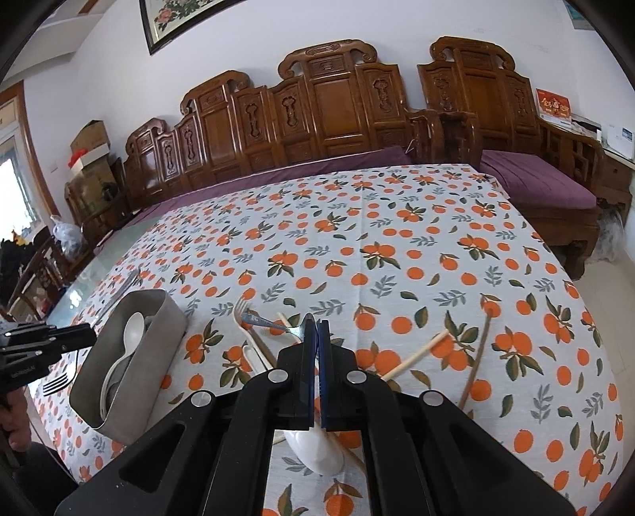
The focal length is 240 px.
In camera coordinates, point 235,191 has a depth of 1.105 metres.
In the depth comparison of point 177,103 and point 160,270, the closer one is point 160,270.
Between point 337,262 and point 389,207, the one lying at greater depth is point 389,207.
